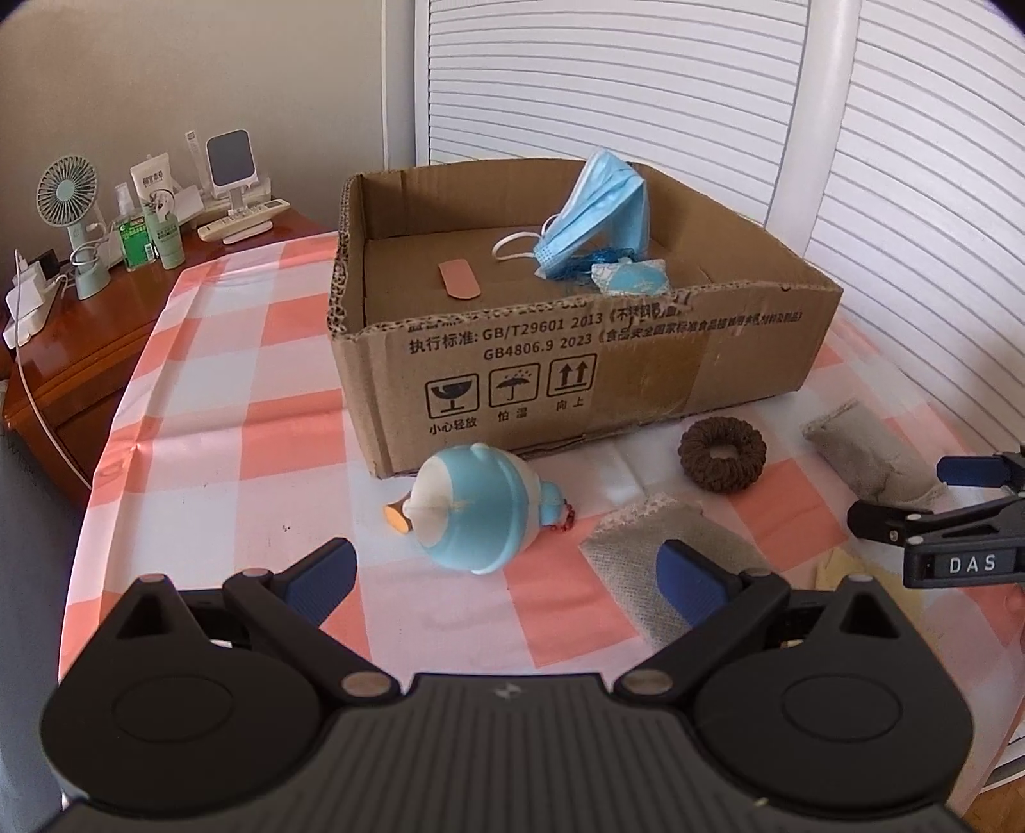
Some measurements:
Q1. If you spun the picture half a turn, which of the soft light-blue round toy at pixel (x=475, y=507) or the blue mask at pixel (x=606, y=200) would sit lower in the frame? Return JSON.
A1. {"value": "the blue mask"}

Q2. Suppose a depth-based mist overlay is applied to the picture. Which of the soft light-blue round toy at pixel (x=475, y=507) or the blue mask at pixel (x=606, y=200) would be hidden less by the mist? Return JSON.
A2. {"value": "the soft light-blue round toy"}

